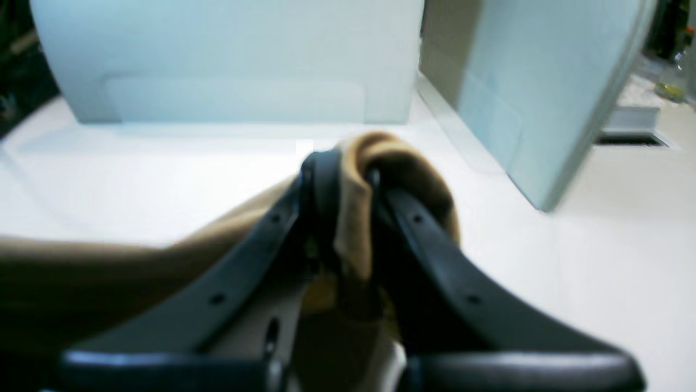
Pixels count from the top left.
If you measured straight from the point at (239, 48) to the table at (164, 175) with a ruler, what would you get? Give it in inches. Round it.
Around 11 in.

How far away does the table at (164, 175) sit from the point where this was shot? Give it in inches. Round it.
Its depth is about 20 in.

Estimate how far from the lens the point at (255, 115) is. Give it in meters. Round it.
It's about 0.65 m away.

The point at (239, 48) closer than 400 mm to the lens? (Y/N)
N

